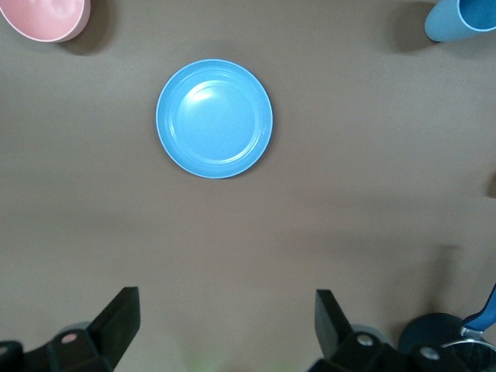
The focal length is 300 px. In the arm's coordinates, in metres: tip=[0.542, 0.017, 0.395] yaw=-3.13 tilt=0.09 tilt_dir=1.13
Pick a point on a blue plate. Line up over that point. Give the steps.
Blue plate: pixel (214, 110)
Spot straight below the gripper: (250, 177)
Error right in the picture: about -0.062 m
Error up in the picture: about 0.121 m
Picture right, in the arm's axes = (cos(yaw), sin(yaw)) = (cos(-3.13), sin(-3.13)) = (-1.000, -0.012)
Picture up, in the arm's axes = (-sin(yaw), cos(yaw)) = (0.012, -1.000)
Move = error right * picture right + error up * picture up = -0.062 * (-1.000, -0.012) + 0.121 * (0.012, -1.000) = (0.063, -0.120) m
Goal = tip + move = (0.542, 0.017) + (0.063, -0.120) = (0.605, -0.103) m
Length of the move = sqrt(0.063^2 + (-0.120)^2) = 0.136 m
Lined up to begin with (within 0.02 m)? 0.136 >= 0.02, so no
